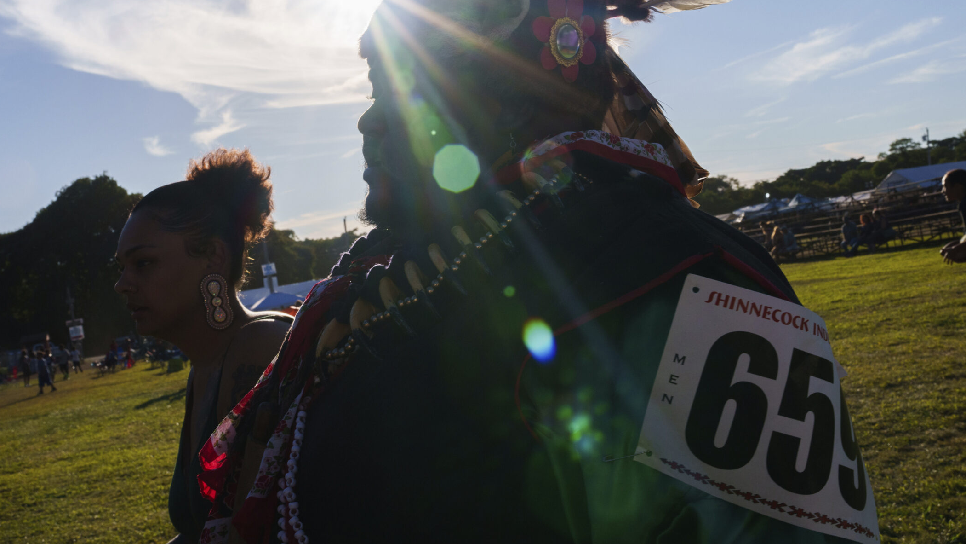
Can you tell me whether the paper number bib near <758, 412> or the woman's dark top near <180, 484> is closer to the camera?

I'd say the paper number bib.

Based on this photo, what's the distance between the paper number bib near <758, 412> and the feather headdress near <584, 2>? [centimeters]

42.4 centimeters or so.

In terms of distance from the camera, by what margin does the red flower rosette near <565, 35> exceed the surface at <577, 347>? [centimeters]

by 15.7 centimeters

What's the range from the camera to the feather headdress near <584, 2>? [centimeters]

I'd estimate 75.2 centimeters.

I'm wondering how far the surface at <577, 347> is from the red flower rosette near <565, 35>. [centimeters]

About 30.5 centimeters apart.

